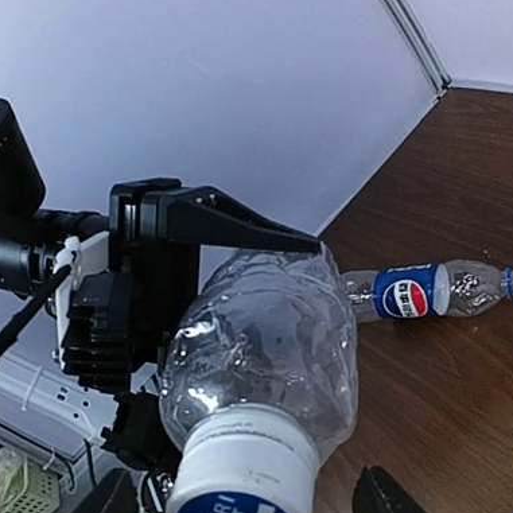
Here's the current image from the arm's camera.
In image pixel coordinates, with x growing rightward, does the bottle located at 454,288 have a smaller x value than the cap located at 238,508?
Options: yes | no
no
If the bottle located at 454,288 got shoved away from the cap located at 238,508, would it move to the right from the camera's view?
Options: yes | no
yes
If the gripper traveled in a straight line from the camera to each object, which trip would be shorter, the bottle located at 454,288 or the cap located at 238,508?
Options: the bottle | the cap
the cap
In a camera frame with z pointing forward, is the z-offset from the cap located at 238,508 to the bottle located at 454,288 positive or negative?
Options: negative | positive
positive
